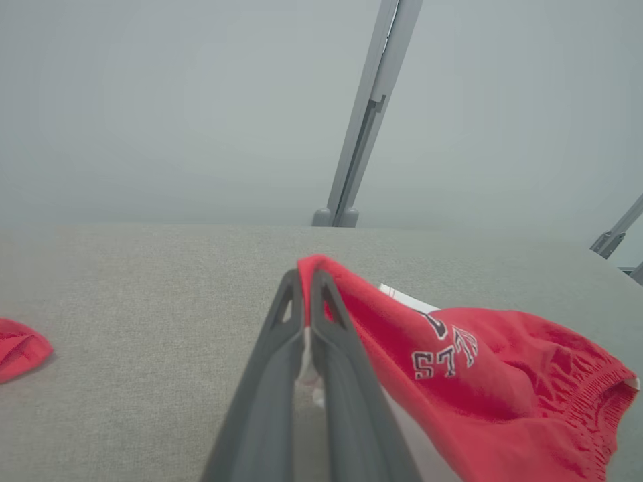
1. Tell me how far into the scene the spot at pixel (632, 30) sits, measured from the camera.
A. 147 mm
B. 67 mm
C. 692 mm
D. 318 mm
C
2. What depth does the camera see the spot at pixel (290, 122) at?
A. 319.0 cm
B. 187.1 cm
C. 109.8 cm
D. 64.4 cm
D
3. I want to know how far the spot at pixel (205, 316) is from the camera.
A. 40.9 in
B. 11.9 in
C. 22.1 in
B
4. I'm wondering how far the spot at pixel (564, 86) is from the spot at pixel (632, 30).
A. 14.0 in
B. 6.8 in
B
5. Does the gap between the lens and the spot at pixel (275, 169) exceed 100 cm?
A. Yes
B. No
B
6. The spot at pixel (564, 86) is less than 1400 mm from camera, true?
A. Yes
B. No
A
